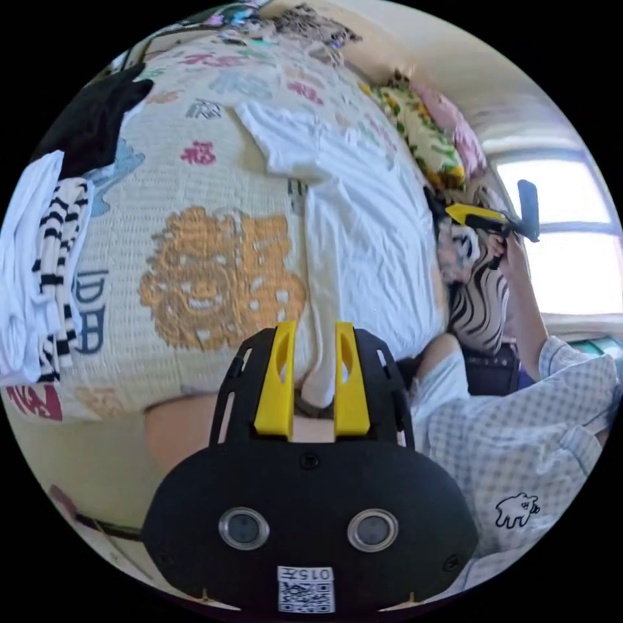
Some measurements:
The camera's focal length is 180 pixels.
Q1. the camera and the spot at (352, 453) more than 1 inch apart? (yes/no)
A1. Yes

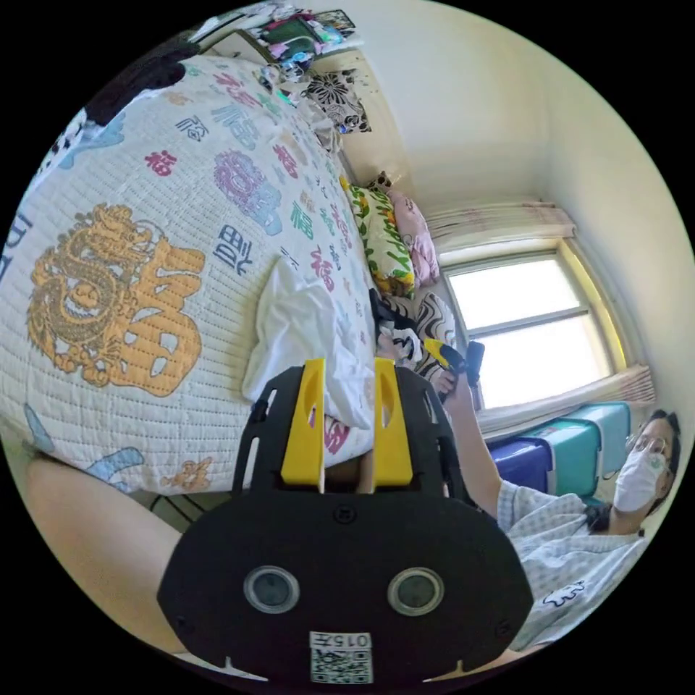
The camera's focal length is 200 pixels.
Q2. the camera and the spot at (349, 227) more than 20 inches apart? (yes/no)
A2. Yes

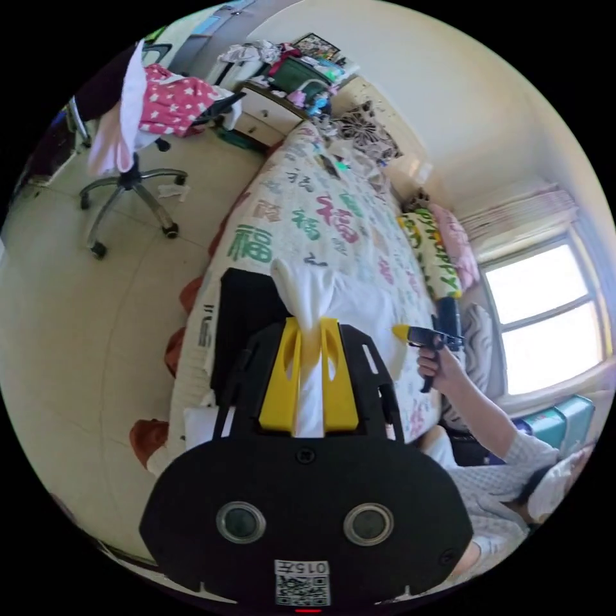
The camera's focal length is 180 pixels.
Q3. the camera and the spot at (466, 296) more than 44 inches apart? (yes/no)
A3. Yes

